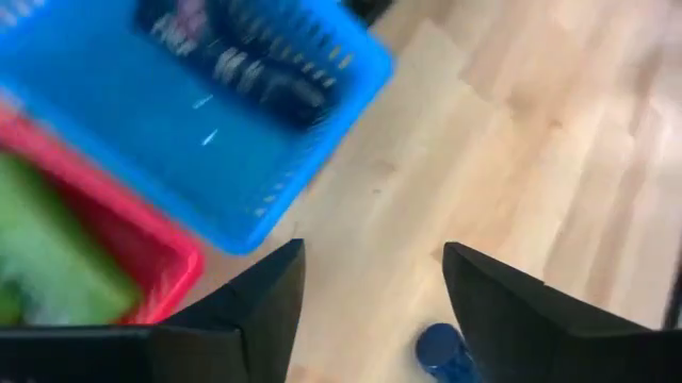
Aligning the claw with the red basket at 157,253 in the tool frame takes 0.093 metres to the left and 0.021 metres down.
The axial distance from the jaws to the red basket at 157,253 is 0.037 metres.
